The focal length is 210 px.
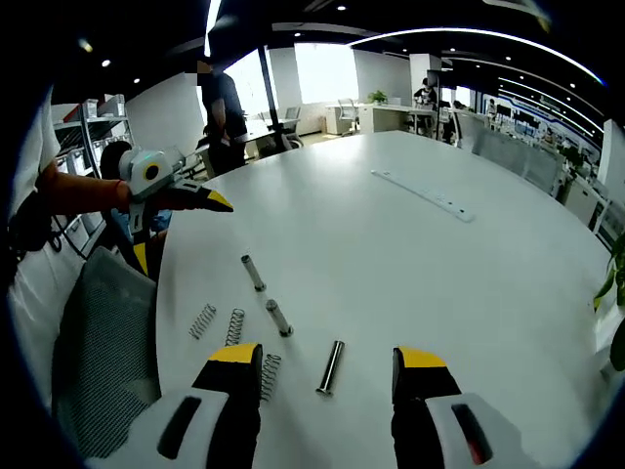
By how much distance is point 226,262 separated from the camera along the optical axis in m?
0.324

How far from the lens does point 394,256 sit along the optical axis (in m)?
0.292

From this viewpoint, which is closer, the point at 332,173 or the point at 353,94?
the point at 332,173

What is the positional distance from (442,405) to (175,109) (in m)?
4.535

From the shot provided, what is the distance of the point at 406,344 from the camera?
0.637 ft

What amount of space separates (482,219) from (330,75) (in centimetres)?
488.9

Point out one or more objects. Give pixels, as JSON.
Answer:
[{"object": "person", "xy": [227, 99]}]

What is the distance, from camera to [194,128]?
2.876m

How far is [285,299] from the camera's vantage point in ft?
0.846

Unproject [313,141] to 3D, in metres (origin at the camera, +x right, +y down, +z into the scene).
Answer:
(-0.154, -2.186, 3.767)

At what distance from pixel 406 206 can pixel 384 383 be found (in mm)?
329

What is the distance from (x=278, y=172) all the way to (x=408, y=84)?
19.898 ft

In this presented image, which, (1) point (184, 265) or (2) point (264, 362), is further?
(1) point (184, 265)

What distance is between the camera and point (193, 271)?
1.036 ft

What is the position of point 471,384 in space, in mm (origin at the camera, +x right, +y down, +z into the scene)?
(157, 142, 140)

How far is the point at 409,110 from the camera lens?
8.933 ft

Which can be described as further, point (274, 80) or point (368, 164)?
point (274, 80)

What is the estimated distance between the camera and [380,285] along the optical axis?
0.257 m
